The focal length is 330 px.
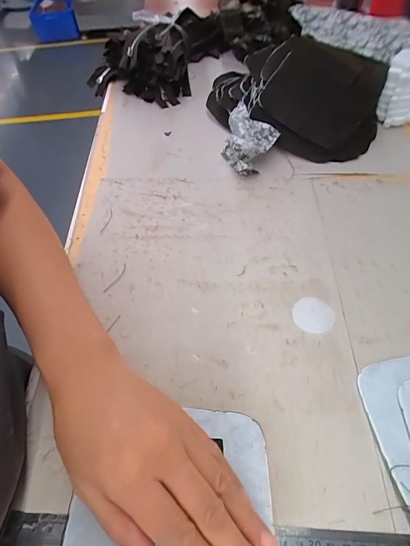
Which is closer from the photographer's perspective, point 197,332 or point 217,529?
point 217,529

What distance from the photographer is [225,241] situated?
14.55 inches

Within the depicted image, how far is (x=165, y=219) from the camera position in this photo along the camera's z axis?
390 mm

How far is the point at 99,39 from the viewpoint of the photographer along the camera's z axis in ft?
7.59

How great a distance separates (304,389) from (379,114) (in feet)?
1.38

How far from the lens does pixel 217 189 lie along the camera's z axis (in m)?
0.42

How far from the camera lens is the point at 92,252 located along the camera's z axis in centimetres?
35.6

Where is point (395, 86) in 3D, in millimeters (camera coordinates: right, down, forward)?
(264, -259, 457)

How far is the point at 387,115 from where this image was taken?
476 mm

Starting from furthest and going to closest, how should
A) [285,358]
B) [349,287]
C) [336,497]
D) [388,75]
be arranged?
[388,75], [349,287], [285,358], [336,497]

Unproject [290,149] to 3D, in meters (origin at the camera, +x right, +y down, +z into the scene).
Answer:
(0.119, -0.172, 0.460)

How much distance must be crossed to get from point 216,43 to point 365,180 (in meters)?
0.42

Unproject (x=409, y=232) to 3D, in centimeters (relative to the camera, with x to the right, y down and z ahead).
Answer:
(22.6, -4.5, 36.4)

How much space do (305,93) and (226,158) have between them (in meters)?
0.15

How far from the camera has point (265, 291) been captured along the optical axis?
0.33 meters

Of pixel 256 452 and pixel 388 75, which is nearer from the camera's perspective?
pixel 256 452

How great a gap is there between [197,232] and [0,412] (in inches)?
9.81

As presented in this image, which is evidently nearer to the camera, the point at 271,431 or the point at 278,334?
the point at 271,431

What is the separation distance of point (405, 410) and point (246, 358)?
12.6 cm

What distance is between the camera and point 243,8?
1.923 feet

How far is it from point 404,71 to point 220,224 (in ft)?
1.11

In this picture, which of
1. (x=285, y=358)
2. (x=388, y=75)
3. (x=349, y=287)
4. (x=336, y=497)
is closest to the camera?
(x=336, y=497)

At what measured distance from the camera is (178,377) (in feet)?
0.92
